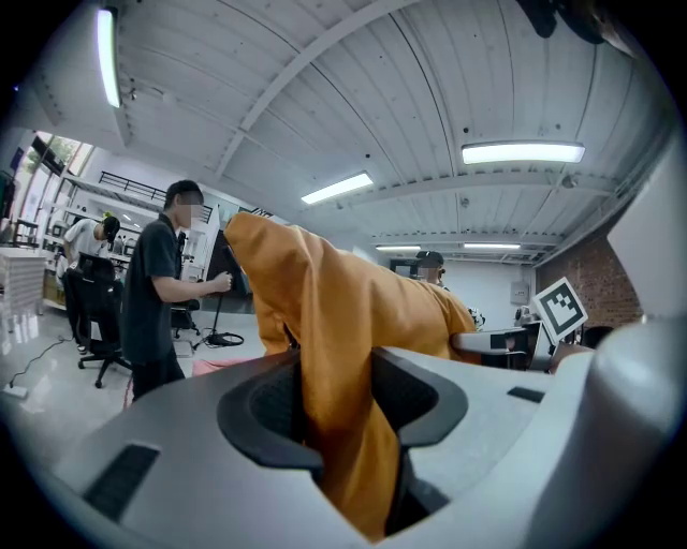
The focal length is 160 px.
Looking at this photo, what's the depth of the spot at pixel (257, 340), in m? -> About 2.58m.
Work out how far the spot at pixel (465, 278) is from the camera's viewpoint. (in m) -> About 4.32m.
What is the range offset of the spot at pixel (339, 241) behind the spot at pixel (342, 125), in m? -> About 3.08m.
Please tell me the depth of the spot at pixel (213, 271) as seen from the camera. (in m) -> About 4.48m.
